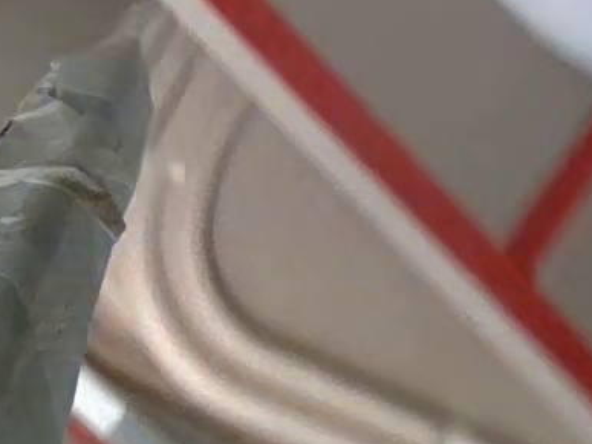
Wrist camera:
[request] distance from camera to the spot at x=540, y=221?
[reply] 20.3 centimetres
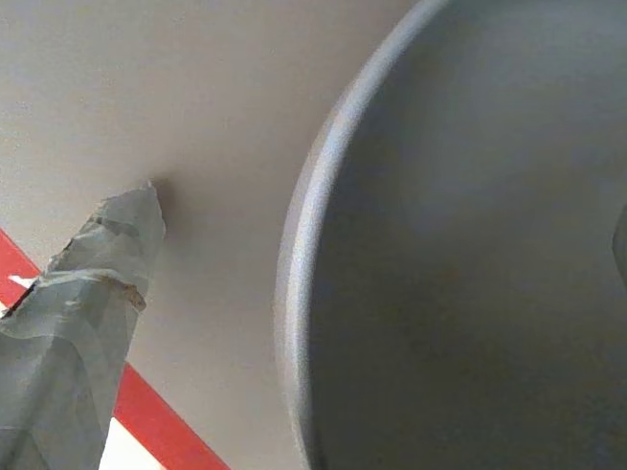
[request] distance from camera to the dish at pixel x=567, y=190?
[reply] 12.6 centimetres
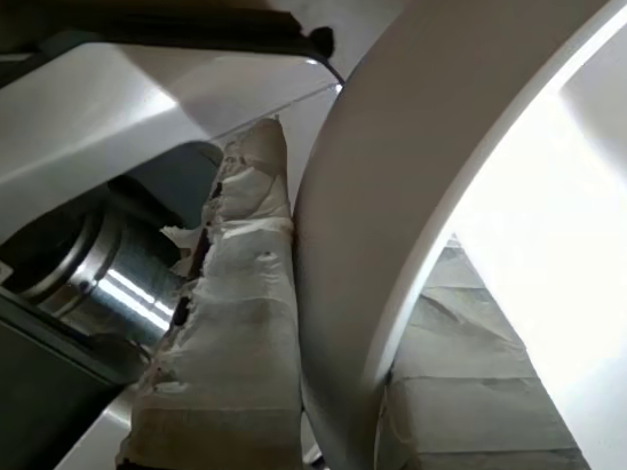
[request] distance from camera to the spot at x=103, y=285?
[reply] 57.0 centimetres
